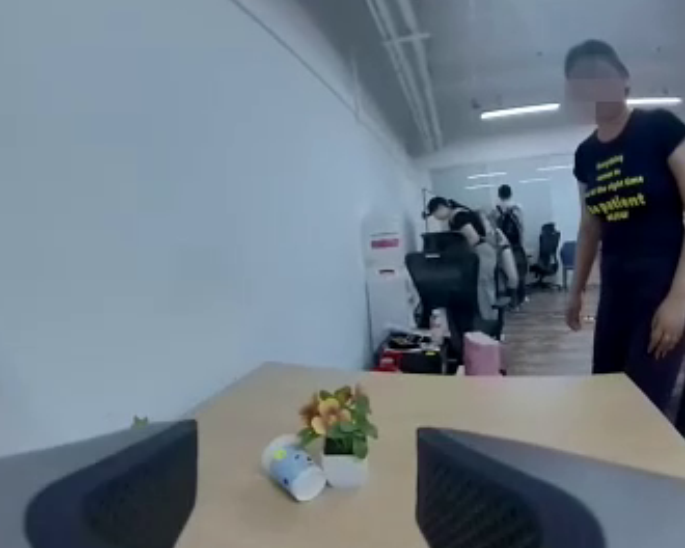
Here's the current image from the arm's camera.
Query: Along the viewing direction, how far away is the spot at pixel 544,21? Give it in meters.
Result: Roughly 2.849m.
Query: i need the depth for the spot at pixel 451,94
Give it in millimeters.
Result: That's 4501mm.
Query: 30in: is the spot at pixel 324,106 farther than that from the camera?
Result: Yes.
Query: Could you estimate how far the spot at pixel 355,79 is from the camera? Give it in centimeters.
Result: The depth is 260.4cm.
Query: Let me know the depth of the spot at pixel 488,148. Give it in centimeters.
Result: That's 456.9cm.
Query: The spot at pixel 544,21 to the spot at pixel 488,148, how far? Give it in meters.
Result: They're about 2.018m apart.
